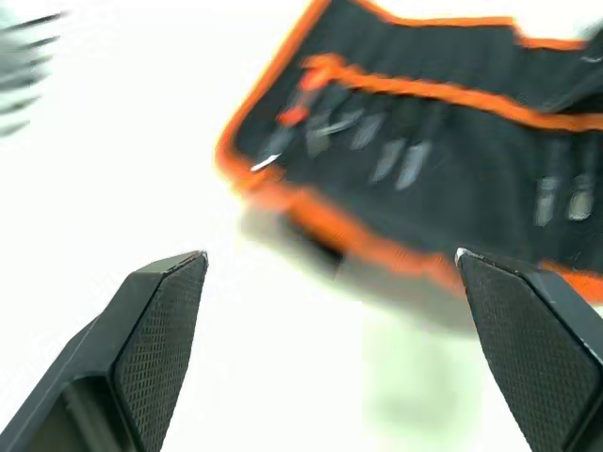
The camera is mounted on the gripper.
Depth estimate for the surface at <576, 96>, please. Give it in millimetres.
181 millimetres
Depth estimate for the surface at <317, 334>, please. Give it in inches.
6.2 inches
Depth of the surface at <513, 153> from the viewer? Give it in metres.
0.177 metres
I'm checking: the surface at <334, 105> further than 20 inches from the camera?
no
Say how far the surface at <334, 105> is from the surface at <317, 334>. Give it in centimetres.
12.7 centimetres
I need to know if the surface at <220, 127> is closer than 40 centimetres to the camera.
yes
